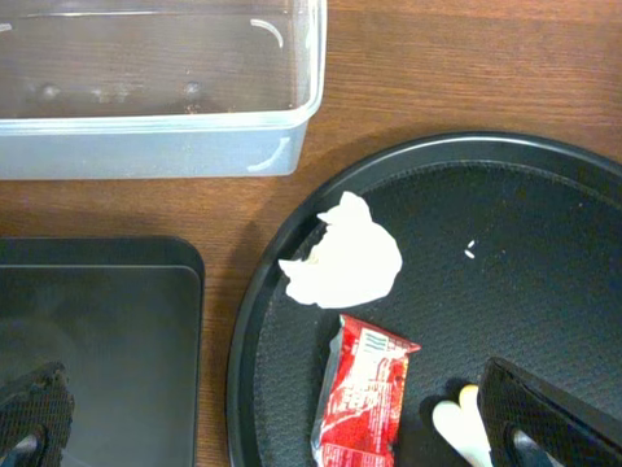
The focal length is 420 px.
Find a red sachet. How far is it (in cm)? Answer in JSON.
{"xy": [366, 391], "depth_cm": 26.3}
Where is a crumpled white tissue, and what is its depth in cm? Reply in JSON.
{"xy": [345, 253], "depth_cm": 25.6}
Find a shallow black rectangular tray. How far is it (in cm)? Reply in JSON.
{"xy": [18, 324], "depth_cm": 29.1}
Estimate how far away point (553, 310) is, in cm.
29.1
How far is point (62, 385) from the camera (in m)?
0.093
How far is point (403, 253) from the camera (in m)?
0.304
